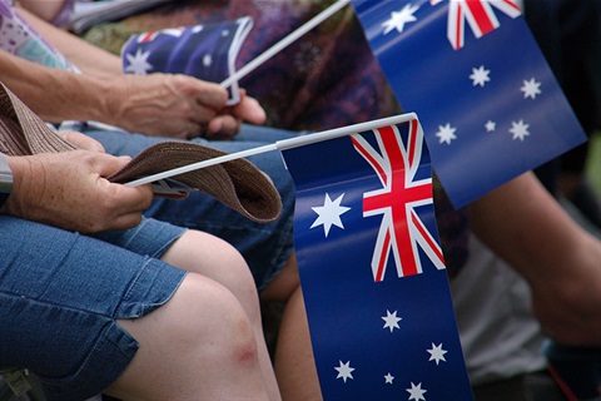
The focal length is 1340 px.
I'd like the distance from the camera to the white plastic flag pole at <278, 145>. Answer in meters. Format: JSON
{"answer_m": 1.26}

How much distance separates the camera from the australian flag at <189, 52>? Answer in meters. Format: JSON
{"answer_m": 1.78}

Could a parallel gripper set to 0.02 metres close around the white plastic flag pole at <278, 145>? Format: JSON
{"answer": true}

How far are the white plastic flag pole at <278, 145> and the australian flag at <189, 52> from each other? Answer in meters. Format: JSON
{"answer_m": 0.55}

